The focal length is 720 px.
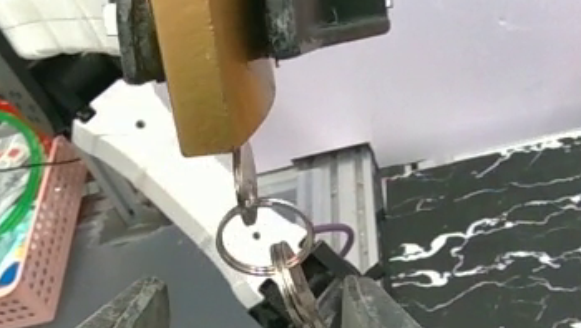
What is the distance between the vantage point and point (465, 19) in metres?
0.747

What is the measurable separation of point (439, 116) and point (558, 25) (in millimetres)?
160

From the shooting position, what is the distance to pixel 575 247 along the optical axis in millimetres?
655

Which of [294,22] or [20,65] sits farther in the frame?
[20,65]

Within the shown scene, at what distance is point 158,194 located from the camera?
535 mm

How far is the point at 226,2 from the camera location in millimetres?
110

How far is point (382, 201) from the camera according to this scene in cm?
79.0

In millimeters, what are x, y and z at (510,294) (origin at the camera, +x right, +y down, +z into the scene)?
(197, 117, 640)

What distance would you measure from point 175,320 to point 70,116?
1.000ft

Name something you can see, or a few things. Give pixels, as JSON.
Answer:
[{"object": "key", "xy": [246, 183]}]

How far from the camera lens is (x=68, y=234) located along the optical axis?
89.4cm

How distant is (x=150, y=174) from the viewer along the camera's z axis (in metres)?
0.524

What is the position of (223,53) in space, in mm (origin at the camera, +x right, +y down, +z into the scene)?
(-10, -16, 109)

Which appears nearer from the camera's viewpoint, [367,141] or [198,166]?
[198,166]

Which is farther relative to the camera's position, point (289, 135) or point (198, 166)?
point (289, 135)

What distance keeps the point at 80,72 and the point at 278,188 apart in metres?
0.375

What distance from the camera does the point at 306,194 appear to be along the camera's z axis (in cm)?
83.8

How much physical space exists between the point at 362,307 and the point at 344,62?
2.244 ft
